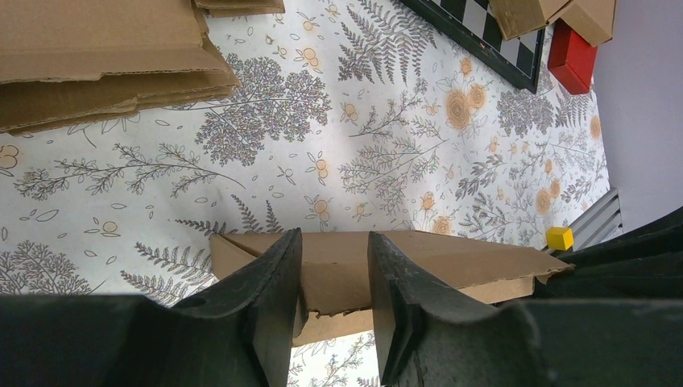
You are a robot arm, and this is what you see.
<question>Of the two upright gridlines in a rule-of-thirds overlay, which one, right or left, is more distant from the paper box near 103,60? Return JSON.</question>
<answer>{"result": "right"}</answer>
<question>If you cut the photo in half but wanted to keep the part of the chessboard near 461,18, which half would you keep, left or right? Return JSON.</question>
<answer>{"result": "right"}</answer>
